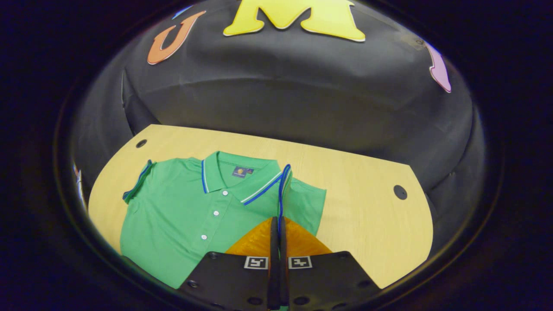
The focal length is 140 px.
Which is the more distant of the spot at pixel (394,162) and the spot at pixel (293,59)?
Answer: spot at pixel (394,162)
What distance separates the spot at pixel (289,89) from the camera (cm)? Digits only.
Answer: 28.3
what depth is the pale wooden bench located at (363,194) at
(Unit: cm) Digits only.
Answer: 25.1
What's the depth to the spot at pixel (219,105) (cm)? Digits only.
Answer: 33.9
